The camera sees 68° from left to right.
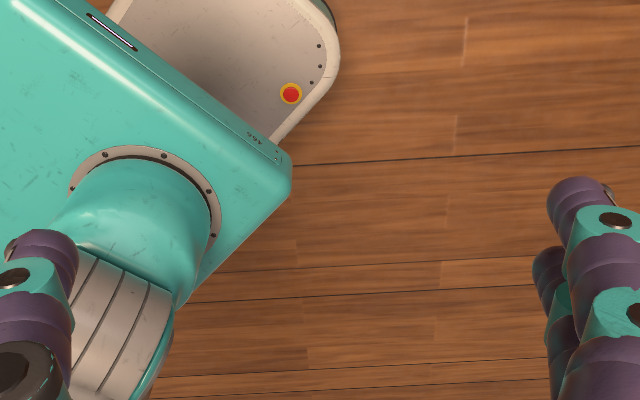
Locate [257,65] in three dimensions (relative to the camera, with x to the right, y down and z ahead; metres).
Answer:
(-0.130, -0.279, 0.992)

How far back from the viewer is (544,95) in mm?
1296

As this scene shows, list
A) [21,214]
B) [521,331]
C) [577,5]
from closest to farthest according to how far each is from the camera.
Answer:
[21,214]
[577,5]
[521,331]

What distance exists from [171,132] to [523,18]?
1.06 metres

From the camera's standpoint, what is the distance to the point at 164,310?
0.34m

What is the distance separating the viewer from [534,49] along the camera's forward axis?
122.9 centimetres

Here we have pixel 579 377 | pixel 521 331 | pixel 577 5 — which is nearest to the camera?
pixel 579 377

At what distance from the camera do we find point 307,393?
1.96m

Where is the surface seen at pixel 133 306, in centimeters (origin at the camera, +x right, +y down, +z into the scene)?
(-12.6, 7.2, 32.4)

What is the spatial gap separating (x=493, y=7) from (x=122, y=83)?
1.04 metres

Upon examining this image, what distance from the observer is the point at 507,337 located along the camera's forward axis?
5.923 feet

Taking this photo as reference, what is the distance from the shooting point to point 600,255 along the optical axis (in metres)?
0.08

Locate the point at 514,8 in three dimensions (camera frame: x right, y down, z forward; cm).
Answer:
(47.7, -47.0, 117.5)

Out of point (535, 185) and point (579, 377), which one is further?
point (535, 185)

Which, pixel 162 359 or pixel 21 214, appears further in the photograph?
pixel 21 214

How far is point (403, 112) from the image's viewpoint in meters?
1.31

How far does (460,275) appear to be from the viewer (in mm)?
1636

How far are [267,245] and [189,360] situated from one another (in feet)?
2.12

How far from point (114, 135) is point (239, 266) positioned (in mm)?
1203

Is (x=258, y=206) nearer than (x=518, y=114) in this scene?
Yes

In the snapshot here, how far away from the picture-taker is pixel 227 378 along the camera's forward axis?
1905mm

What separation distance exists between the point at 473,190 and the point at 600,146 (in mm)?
372

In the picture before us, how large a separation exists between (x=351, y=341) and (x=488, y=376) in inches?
23.61
